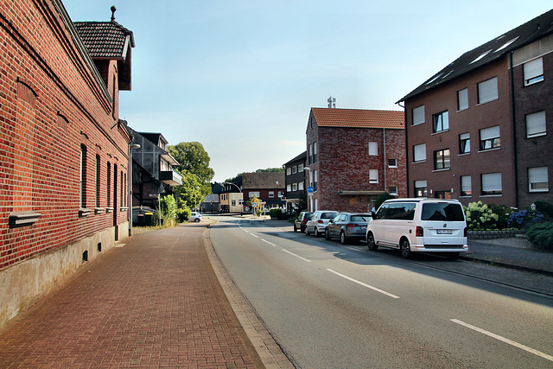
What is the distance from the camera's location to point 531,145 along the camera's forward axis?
794 inches

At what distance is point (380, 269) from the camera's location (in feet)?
36.8

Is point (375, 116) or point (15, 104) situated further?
point (375, 116)

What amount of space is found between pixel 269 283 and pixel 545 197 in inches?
645

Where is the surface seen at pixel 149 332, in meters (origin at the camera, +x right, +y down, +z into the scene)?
(-1.67, 1.94, 5.32)

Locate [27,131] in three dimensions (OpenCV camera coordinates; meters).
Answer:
(-4.10, -0.87, 6.68)

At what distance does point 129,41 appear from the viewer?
17234 millimetres

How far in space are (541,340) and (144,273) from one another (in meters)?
8.18

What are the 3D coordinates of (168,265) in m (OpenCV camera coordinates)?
(-3.03, 2.27, 11.37)

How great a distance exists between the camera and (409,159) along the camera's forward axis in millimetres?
30969

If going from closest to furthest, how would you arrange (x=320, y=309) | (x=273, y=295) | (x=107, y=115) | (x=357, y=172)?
1. (x=320, y=309)
2. (x=273, y=295)
3. (x=107, y=115)
4. (x=357, y=172)

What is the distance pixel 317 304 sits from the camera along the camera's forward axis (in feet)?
23.5

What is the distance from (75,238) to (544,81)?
21150mm

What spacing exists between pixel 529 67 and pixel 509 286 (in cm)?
1627

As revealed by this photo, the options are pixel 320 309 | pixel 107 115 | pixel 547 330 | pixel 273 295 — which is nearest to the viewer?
pixel 547 330

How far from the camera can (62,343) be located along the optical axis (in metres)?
4.86

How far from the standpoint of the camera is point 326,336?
211 inches

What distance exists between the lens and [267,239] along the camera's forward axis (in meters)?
22.6

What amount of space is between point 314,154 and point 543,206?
27.6 meters

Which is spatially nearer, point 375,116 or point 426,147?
point 426,147

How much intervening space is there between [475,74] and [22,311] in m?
25.3

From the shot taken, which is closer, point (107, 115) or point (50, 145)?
point (50, 145)

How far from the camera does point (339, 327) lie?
5.79 m
